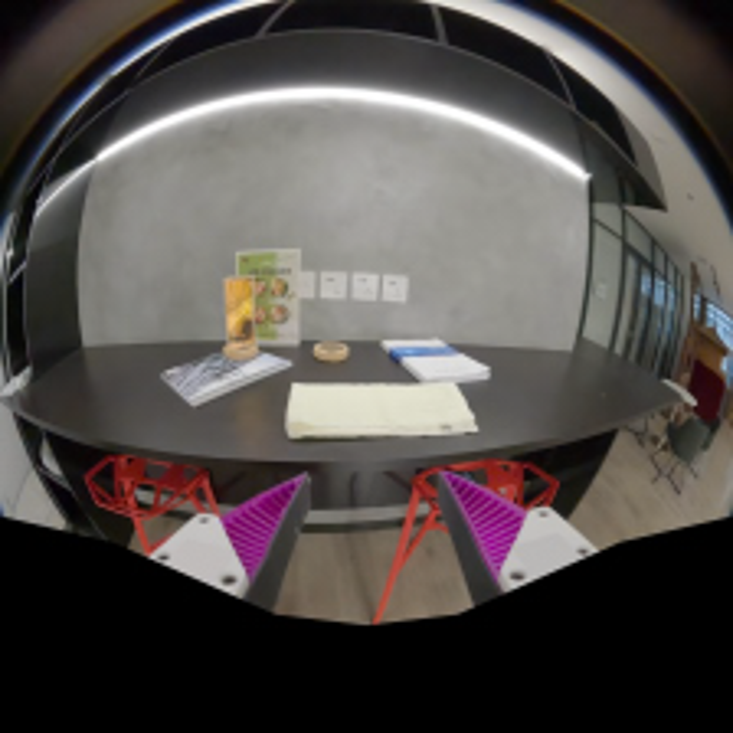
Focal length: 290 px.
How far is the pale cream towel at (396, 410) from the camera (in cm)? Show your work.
Actual span ~ 34.9 cm
Edge pixels: (289, 410), (469, 410)
Apparent span = 469 - 289 = 180 px
Distance from the camera = focal length * actual span / apparent span = 290 * 34.9 / 180 = 56.2 cm
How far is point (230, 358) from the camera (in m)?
0.74
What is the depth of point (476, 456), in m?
0.46
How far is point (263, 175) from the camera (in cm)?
73.2
